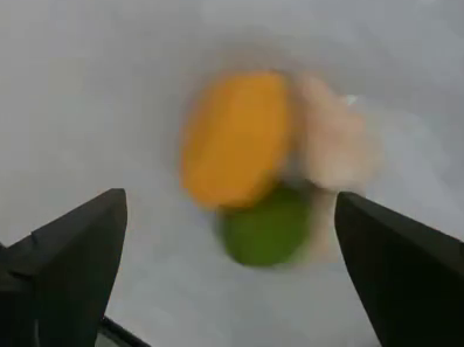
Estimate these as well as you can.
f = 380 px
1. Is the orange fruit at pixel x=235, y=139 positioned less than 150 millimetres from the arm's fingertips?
Yes.
